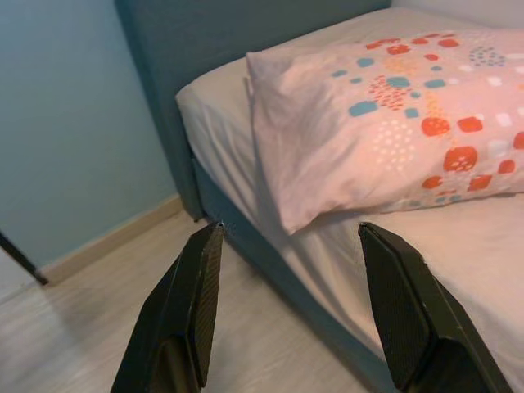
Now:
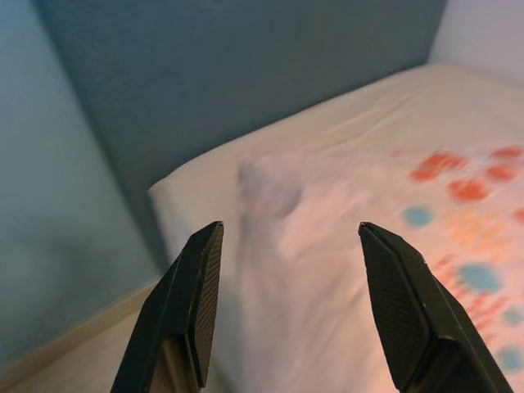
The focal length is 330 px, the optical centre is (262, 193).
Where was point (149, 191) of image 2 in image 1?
[176, 96]
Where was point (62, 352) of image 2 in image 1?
[101, 255]
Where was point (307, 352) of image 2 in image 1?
[307, 134]
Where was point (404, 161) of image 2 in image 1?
[364, 42]
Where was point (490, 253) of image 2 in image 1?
[412, 70]
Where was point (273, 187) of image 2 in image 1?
[277, 63]
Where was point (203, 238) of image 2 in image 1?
on the gripper
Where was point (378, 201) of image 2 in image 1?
[347, 56]
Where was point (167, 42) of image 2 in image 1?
out of view
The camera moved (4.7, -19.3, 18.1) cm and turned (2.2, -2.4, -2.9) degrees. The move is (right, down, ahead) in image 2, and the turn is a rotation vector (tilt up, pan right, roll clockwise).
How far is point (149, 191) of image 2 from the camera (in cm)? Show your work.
Same point in image 1: (176, 96)
Lens distortion: small
With the camera's turn undone = (176, 96) rotated by (-2.2, 2.4, 2.9) degrees = (196, 107)
Parallax in y = 107 - 191 = -84 px
Pixels from centre = 107 - 193 = -86 px
Depth = (focal length * move down - pixels from centre * move ahead) / parallax = (330 * (-19.3) - (-86) * 18.1) / (-84) = (-6369 - (-1556.6)) / (-84) = -4812.4 / (-84) = 57.3 cm
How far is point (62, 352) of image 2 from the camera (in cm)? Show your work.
Same point in image 1: (101, 255)
Lens distortion: small
With the camera's turn undone = (101, 255) rotated by (-2.2, 2.4, 2.9) degrees = (113, 259)
Parallax in y = 259 - 352 = -93 px
Pixels from centre = 259 - 193 = 66 px
Depth = (focal length * move down - pixels from centre * move ahead) / parallax = (330 * (-19.3) - 66 * 18.1) / (-93) = (-6369 - 1194.6) / (-93) = -7563.6 / (-93) = 81.3 cm
